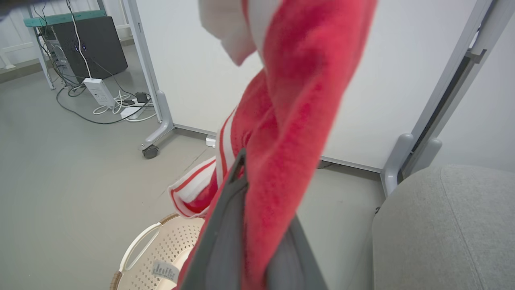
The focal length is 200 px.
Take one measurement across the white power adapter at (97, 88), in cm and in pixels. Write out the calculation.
Actual span ≈ 21.6 cm
Edges: (90, 78), (112, 108)
Span in pixels = √((112 − 90)² + (108 − 78)²) = 37 px
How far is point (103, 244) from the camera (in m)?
0.557
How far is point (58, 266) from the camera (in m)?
0.502
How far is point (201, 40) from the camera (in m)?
0.654
